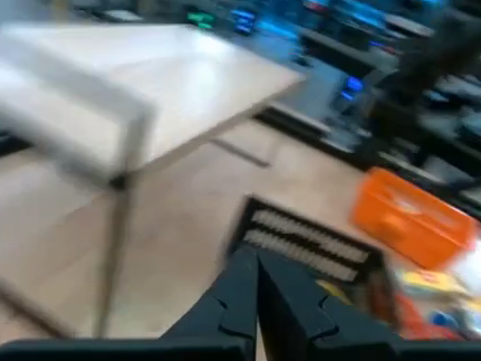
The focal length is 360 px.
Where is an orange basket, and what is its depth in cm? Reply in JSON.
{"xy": [401, 215], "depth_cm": 45.6}
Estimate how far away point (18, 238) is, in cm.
30.7
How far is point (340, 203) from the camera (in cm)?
54.3
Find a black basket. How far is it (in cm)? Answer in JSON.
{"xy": [342, 260], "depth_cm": 37.7}
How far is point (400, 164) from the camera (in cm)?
68.3
